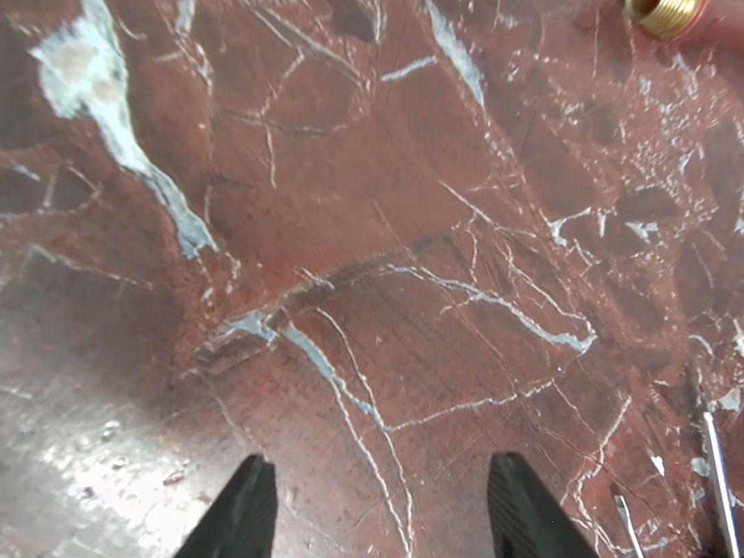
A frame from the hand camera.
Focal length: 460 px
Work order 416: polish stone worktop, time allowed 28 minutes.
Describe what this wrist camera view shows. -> The camera looks down at a polished stone-like surface with pale veins and speckles running across it. Two dark gripper fingers reach in from the bottom edge. A few objects are partly in view at the right side, including thin metallic rods near the lower corner and something with a gold-coloured threaded end near the top.
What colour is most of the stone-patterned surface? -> It is mostly reddish brown.
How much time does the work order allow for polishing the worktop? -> 28 minutes
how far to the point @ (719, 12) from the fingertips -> 19.2 centimetres
